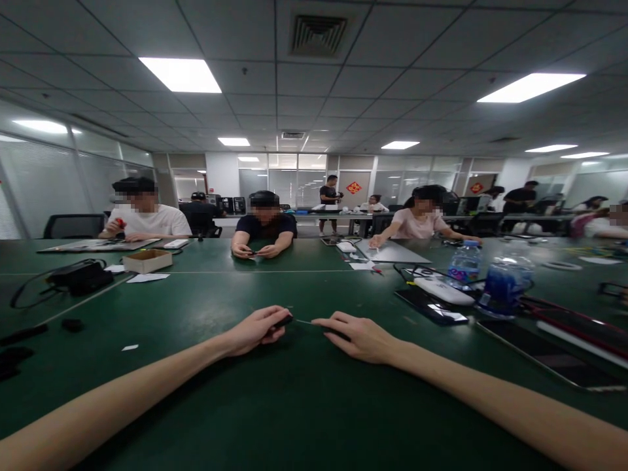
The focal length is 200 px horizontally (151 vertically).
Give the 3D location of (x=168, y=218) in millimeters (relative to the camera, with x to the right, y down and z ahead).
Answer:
(-1060, -171, 1360)

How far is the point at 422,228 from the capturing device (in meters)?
1.736

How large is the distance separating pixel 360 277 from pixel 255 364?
2.845 feet

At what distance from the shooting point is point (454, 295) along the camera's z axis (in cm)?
57.9

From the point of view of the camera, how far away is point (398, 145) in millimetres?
4597

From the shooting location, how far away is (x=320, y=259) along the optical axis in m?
1.102

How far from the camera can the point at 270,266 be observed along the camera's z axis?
2.948 ft

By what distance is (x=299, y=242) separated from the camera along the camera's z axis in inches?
53.63

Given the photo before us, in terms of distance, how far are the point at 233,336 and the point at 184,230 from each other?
55.84 inches

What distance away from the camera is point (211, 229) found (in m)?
2.653

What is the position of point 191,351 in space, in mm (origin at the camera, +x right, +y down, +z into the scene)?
(-178, 224, 274)

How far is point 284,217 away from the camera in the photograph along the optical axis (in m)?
1.260

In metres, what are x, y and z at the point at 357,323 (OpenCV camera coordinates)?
(0.073, 0.203, 0.365)

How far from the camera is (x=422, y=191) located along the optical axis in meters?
1.536

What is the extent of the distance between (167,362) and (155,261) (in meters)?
0.574
